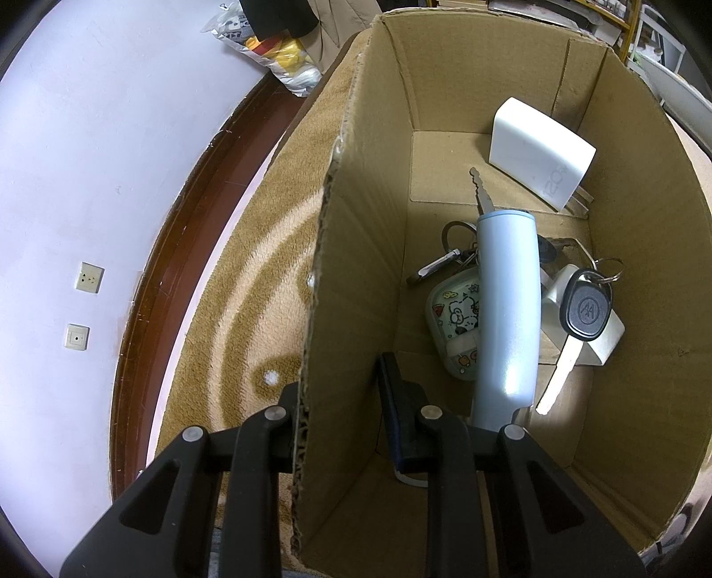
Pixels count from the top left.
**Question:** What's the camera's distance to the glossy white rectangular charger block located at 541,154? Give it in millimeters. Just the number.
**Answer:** 117

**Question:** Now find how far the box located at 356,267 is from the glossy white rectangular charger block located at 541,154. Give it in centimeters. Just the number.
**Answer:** 13

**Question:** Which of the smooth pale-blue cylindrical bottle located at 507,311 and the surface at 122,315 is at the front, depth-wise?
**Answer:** smooth pale-blue cylindrical bottle located at 507,311

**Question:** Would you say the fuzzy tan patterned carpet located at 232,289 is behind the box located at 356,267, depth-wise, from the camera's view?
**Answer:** yes

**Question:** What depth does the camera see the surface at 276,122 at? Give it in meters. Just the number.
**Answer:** 0.86

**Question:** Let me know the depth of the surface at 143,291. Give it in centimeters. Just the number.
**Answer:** 76

